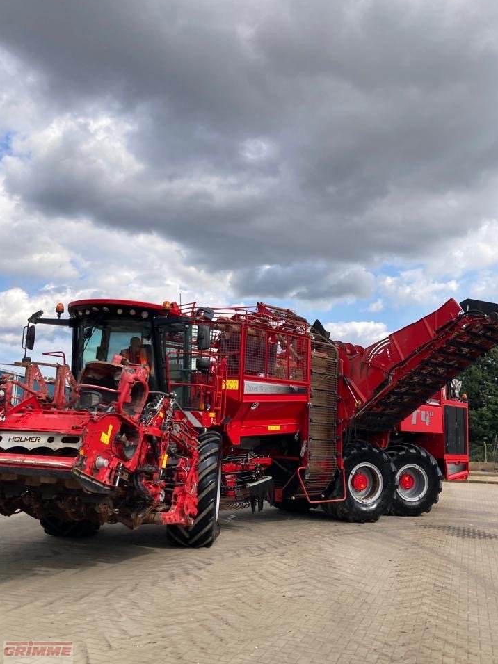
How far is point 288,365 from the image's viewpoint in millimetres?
9858

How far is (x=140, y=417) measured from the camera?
20.5 feet

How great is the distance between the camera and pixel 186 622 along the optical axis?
4.87 metres

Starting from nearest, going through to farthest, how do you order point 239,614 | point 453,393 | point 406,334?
point 239,614
point 406,334
point 453,393

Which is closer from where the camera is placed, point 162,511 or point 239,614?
point 239,614

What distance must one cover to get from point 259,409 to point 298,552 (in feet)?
7.40

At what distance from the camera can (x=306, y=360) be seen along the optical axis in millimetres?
10184

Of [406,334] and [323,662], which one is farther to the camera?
[406,334]

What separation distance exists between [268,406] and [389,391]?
8.17ft

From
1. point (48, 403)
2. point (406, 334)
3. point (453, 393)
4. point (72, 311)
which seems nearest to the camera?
point (48, 403)

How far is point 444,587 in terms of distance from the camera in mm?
6141

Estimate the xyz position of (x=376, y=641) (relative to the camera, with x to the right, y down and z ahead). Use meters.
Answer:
(0.96, 2.32, 4.57)

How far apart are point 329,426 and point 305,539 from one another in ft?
7.76

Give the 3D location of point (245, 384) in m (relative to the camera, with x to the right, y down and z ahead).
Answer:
(-0.04, 0.77, 8.86)

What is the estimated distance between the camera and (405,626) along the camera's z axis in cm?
492

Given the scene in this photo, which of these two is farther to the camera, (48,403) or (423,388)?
(423,388)

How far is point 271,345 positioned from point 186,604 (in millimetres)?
4854

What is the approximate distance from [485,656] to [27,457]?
3.98m

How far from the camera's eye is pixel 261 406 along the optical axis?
923cm

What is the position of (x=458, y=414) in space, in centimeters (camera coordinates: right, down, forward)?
(457, 180, 1335)

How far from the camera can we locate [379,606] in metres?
5.47

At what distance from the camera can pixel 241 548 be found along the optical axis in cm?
785

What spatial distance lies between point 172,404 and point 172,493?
1003 millimetres
